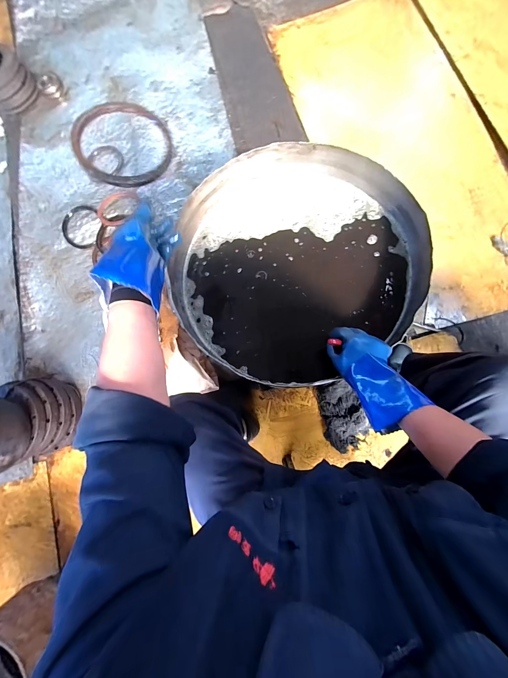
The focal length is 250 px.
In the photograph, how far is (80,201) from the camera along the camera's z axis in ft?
3.171

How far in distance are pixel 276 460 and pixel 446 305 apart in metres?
0.764

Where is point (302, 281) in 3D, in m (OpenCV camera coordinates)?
(0.119, -0.141, 0.613)

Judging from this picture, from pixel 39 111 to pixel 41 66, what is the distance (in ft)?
0.707

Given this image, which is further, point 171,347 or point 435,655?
point 171,347

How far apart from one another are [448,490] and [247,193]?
0.674 m

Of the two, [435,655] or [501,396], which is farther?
[501,396]

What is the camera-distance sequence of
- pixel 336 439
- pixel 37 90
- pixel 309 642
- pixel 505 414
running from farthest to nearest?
1. pixel 37 90
2. pixel 336 439
3. pixel 505 414
4. pixel 309 642

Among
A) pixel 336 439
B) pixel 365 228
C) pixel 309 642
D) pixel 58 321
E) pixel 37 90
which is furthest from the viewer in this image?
pixel 37 90

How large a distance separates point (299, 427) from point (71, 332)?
2.915 ft

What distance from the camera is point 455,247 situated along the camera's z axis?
2.868ft

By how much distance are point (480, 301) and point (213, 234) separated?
2.905ft

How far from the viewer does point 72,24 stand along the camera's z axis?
108.1 cm

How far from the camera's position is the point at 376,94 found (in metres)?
0.974

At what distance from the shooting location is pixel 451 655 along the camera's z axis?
0.497 feet

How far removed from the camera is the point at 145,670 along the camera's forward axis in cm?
14.4

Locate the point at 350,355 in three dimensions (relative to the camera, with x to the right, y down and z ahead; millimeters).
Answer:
(179, 30, 467)

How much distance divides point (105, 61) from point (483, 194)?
158.1 cm

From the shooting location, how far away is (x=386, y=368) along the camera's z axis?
16.87 inches

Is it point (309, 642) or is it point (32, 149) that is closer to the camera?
point (309, 642)

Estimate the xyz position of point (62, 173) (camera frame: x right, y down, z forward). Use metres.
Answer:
(-0.762, -0.660, 1.003)

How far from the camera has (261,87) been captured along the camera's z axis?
1013 mm

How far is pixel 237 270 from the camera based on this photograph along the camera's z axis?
0.625 m
